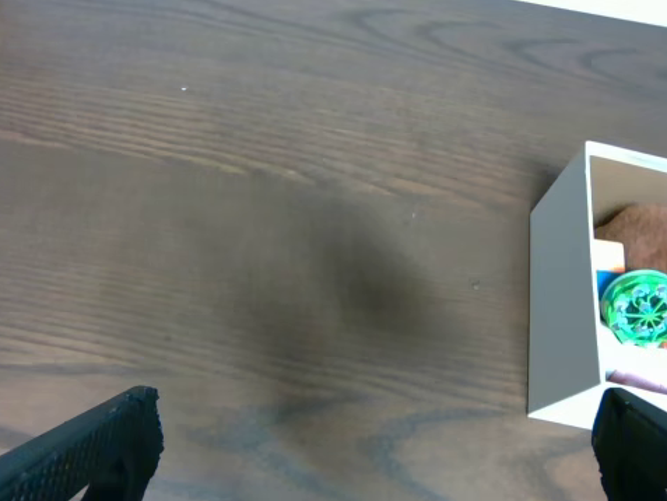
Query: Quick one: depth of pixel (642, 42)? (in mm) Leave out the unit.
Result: 551
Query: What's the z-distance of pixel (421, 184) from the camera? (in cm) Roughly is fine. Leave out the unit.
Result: 42
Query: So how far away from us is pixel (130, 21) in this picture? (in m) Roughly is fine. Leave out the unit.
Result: 0.51
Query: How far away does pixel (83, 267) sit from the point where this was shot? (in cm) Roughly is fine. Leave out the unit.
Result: 37
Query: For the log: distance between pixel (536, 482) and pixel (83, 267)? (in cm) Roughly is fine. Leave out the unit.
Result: 37
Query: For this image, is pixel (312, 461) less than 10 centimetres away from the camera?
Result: No
